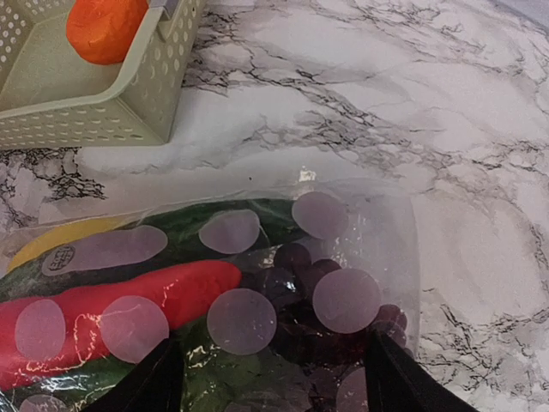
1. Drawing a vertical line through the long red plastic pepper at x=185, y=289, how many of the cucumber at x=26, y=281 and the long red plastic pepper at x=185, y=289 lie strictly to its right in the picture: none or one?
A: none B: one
A
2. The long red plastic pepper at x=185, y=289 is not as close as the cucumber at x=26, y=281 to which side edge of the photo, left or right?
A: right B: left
B
